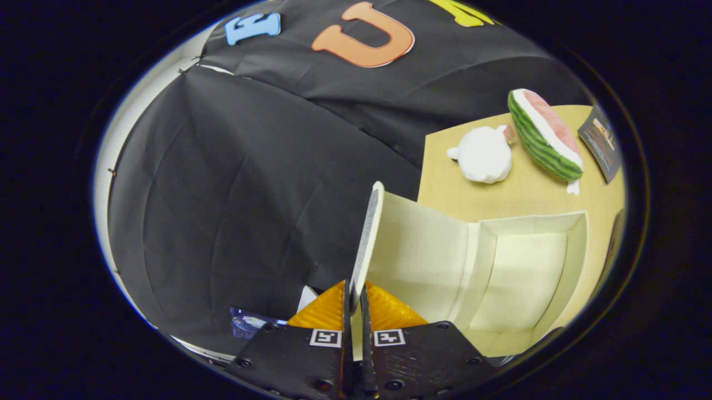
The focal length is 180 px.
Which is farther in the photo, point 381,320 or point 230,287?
point 230,287

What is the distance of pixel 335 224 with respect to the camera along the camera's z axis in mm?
843

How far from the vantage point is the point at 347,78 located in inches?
21.38

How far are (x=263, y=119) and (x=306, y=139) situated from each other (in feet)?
0.76

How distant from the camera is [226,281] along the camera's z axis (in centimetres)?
59.1

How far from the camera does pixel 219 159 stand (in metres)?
0.55

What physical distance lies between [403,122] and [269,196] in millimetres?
695

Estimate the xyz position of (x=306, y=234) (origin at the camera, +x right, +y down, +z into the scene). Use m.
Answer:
(-0.248, 0.160, 0.783)

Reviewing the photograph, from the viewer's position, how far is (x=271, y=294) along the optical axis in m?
0.71

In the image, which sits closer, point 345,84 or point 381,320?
point 381,320

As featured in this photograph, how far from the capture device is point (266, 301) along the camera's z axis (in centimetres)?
70.0

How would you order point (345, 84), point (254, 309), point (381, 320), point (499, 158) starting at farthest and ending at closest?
point (254, 309)
point (345, 84)
point (499, 158)
point (381, 320)

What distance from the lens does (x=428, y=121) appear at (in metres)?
0.67

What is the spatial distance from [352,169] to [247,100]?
657 millimetres

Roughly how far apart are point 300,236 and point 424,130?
79.5 cm

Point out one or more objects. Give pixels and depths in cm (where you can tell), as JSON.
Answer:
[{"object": "dark card", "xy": [601, 141]}, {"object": "open cream fabric storage box", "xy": [517, 278]}, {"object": "white plush toy", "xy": [485, 155], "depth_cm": 32.9}, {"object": "cream-coloured storage box lid", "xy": [367, 236]}, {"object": "toy watermelon slice", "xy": [542, 136]}, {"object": "light wooden worktop", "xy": [533, 197]}]

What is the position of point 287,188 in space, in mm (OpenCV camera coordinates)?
(-312, -76, 718)

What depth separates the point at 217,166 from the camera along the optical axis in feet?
1.79
